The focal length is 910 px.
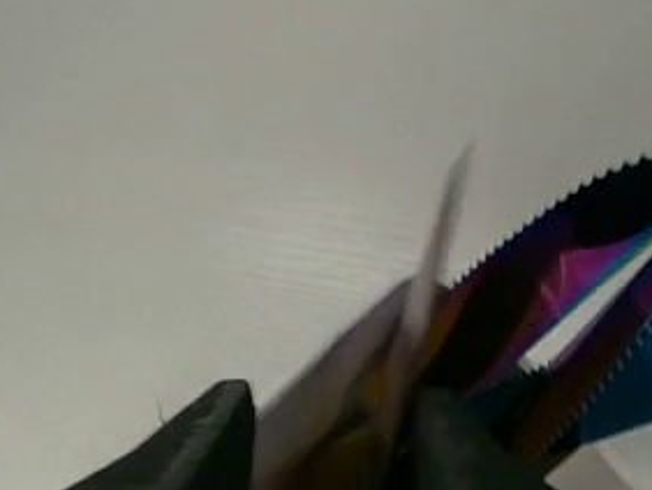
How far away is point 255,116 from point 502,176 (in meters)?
0.090

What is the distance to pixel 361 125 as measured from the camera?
315mm

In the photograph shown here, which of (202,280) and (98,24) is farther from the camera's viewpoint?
(98,24)

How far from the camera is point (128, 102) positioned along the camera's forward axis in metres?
0.337

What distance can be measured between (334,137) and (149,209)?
2.80 inches

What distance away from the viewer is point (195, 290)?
1.045 feet

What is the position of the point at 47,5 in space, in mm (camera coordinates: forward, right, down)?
(351, -105, -90)

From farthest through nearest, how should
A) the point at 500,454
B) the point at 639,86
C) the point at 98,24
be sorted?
the point at 98,24
the point at 639,86
the point at 500,454

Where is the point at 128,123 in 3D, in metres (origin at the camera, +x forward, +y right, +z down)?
(0.335, -0.072, -0.044)

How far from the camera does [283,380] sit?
305 millimetres

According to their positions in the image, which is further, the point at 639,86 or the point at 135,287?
the point at 135,287

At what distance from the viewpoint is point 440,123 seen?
30.9 cm

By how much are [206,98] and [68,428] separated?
0.418 ft

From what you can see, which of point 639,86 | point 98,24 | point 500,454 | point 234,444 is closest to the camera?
point 500,454

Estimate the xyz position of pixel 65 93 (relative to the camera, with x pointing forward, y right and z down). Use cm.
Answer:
(34.3, -9.6, -5.6)

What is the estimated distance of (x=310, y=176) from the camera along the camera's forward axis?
0.316 meters

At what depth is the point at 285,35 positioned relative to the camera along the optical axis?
0.327m

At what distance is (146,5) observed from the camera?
0.341 metres

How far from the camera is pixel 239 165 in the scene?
323mm

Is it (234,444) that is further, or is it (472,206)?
(472,206)

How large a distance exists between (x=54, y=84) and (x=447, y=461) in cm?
27.9

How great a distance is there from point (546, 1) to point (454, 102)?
0.046 metres

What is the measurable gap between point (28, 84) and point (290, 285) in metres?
0.129
